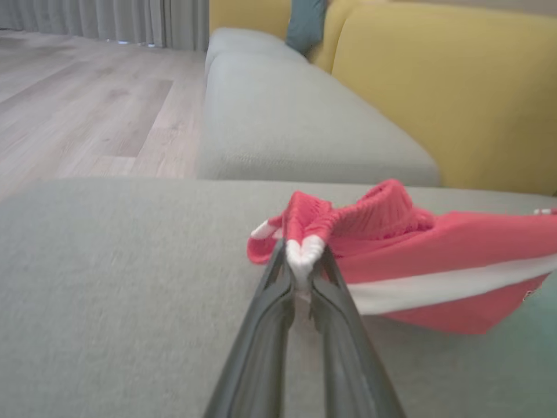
**Question:** What's the range from the camera to pixel column 13, row 140? Roughly is fine. Reply in plain English.
**Answer:** As far as I can tell, pixel column 13, row 140 is 45 inches from the camera.

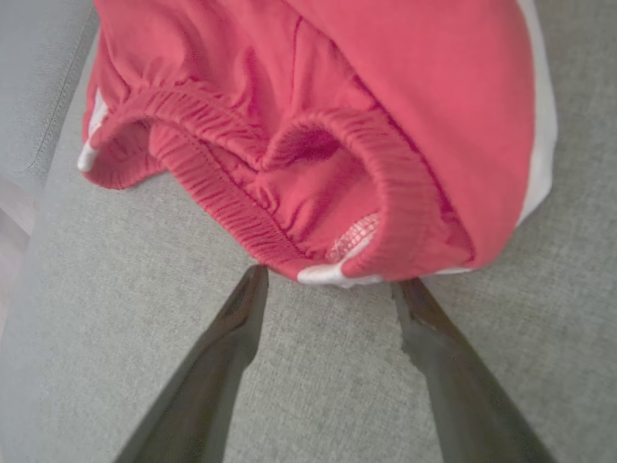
**Question:** What's the range from the camera to pixel column 32, row 336? Roughly is fine. Reply in plain English.
**Answer:** As far as I can tell, pixel column 32, row 336 is 9 inches from the camera.

